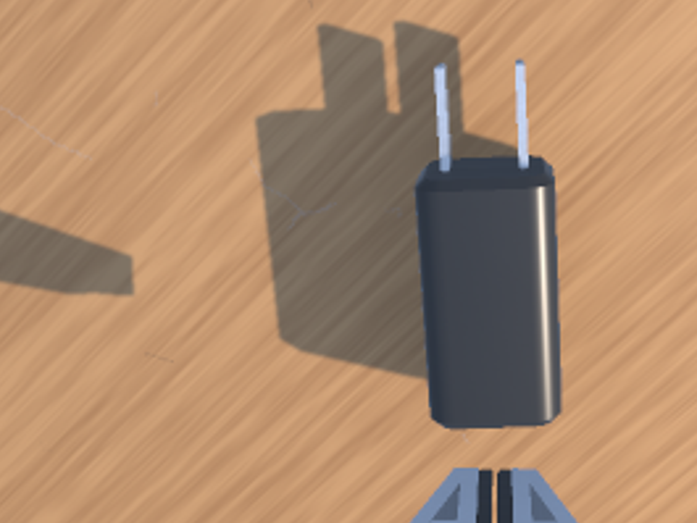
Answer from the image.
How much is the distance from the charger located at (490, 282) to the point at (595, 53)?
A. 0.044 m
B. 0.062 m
A.

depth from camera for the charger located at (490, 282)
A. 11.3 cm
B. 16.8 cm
B.

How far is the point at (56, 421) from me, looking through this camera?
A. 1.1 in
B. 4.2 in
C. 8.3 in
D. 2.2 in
C.

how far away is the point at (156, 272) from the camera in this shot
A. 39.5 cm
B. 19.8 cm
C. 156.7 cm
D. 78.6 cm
B.

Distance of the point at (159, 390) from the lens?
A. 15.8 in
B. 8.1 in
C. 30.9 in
B.

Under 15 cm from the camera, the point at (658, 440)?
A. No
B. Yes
A.

